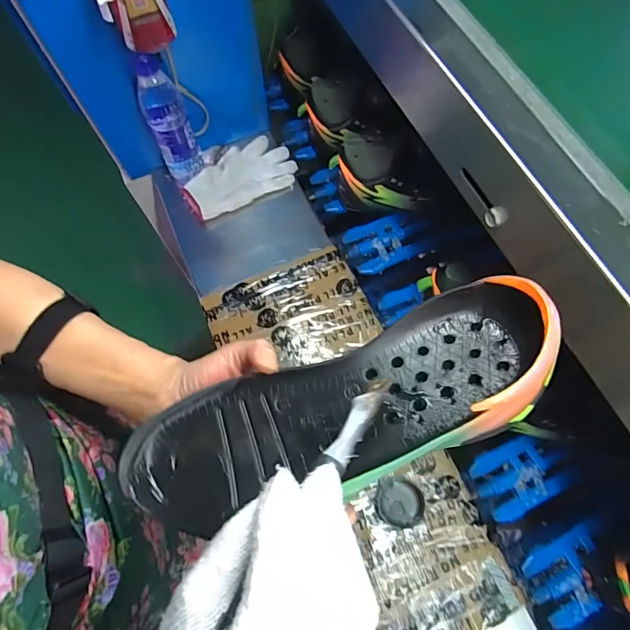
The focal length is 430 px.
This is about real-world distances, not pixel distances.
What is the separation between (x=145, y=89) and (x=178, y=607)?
654 millimetres

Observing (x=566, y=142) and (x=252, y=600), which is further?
(x=566, y=142)

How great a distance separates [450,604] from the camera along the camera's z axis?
53.5 cm

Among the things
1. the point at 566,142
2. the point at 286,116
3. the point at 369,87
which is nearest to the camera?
the point at 566,142

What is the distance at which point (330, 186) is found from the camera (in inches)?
31.77

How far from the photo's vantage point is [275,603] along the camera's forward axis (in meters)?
0.177

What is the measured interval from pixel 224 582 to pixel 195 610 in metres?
0.016

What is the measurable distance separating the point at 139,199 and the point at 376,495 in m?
0.666

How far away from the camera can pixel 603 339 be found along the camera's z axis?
596 millimetres

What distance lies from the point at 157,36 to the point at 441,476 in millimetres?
678

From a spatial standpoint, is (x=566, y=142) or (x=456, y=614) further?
(x=456, y=614)

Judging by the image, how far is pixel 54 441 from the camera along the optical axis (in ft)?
1.151

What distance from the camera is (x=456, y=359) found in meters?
0.275

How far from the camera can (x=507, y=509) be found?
610mm

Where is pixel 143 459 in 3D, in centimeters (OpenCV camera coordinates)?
(-11.6, 9.9, 29.3)

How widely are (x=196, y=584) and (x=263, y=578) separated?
0.040 meters

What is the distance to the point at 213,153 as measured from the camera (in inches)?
31.00

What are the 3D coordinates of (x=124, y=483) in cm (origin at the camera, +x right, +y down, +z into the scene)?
(-12.2, 10.8, 27.6)

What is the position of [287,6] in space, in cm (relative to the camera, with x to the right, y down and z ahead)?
(-4.3, -48.0, 66.9)

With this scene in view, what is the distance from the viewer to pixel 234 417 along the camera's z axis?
30.2cm

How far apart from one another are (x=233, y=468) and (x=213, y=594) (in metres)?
0.098

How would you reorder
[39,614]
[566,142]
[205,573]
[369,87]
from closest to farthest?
[205,573] < [39,614] < [566,142] < [369,87]
